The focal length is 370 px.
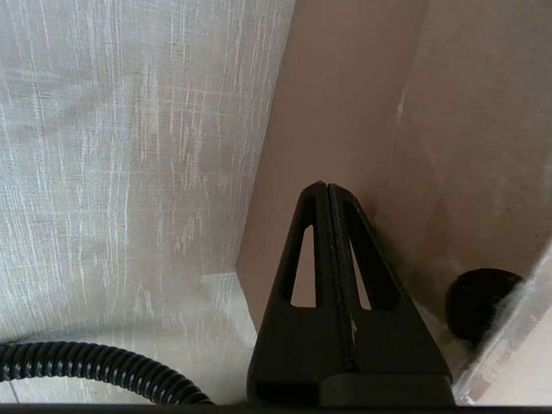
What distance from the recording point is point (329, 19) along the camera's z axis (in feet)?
0.479

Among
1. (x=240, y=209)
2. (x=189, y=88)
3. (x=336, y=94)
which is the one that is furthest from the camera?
(x=240, y=209)

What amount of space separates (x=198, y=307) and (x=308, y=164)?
187 mm

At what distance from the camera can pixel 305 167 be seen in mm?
172

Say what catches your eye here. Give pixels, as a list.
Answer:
- cardboard wall (443, 144)

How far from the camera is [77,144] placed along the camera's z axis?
7.20 inches

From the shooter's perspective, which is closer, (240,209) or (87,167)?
(87,167)

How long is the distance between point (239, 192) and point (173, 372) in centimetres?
12.5

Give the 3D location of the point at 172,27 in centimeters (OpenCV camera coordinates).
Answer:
(-4.5, -7.8, 16.4)

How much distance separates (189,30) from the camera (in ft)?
0.546

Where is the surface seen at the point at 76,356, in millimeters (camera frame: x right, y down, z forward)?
(-132, 99, 249)

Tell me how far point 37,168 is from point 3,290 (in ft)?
0.299

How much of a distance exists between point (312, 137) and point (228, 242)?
127mm

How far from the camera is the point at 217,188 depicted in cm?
23.1

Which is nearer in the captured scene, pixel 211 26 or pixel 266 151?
pixel 211 26

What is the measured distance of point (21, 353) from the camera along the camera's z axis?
0.812 ft

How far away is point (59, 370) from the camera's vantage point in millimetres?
246

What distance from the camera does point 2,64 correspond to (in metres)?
0.151
